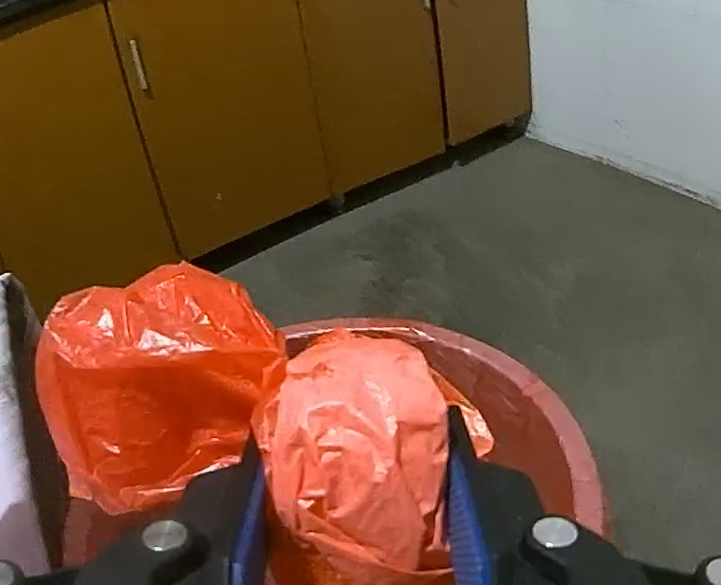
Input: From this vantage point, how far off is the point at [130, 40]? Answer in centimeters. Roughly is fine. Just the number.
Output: 102
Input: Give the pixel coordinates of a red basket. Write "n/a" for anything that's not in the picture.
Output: [563, 452]
